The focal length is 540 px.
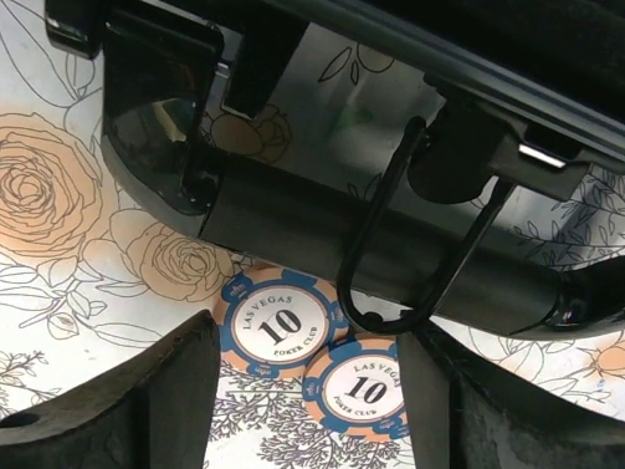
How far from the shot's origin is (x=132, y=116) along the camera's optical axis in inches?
3.74

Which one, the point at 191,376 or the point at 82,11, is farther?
the point at 191,376

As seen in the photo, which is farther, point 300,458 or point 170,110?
point 300,458

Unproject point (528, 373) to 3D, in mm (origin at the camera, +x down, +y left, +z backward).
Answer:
(46, -71, -175)

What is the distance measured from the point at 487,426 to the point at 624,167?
4.9cm

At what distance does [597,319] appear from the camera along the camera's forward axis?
0.131 meters

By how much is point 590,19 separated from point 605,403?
0.483 feet

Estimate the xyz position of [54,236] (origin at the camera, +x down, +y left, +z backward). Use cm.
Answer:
(0.1, 6.7, -13.9)

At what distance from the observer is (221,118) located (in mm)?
129

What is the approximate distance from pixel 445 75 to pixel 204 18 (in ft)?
0.117

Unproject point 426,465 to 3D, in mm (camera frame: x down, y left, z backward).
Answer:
(48, -24, -110)

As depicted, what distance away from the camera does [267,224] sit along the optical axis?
118mm

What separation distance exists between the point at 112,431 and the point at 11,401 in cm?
11.6

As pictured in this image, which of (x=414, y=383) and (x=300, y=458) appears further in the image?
(x=300, y=458)

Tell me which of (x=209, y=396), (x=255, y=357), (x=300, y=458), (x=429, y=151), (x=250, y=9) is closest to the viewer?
(x=250, y=9)

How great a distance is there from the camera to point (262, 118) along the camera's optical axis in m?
0.130

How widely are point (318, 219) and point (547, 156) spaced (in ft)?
0.162

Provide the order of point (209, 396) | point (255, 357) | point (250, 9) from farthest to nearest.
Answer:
point (255, 357), point (209, 396), point (250, 9)

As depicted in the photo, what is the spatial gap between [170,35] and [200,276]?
0.258ft

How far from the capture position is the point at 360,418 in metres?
0.178

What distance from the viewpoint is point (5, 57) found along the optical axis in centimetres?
11.9

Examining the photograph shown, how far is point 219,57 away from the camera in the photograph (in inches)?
3.34

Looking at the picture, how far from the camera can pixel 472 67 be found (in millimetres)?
77
